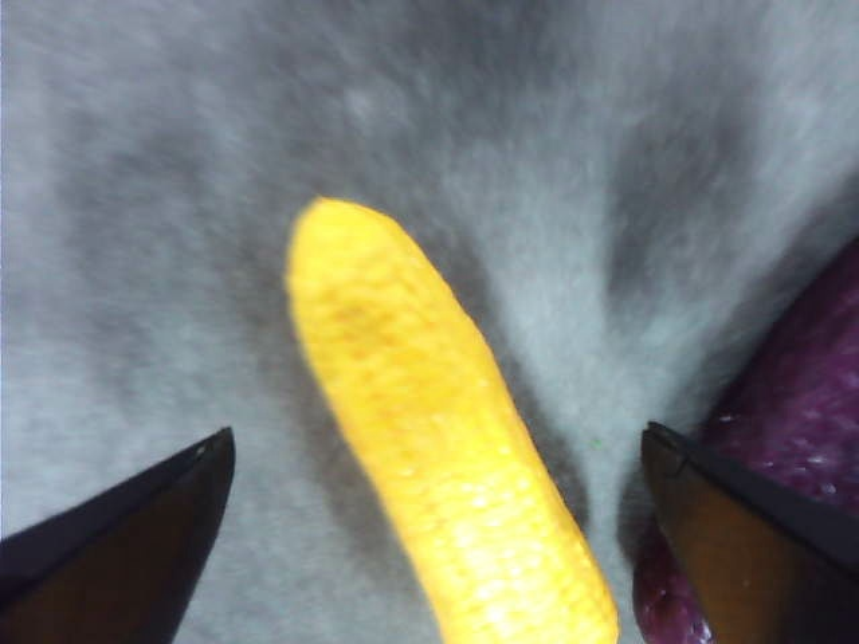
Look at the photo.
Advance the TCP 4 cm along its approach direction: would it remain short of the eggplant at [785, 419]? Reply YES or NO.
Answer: NO
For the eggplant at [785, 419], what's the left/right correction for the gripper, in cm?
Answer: That's 8.7 cm to the right.
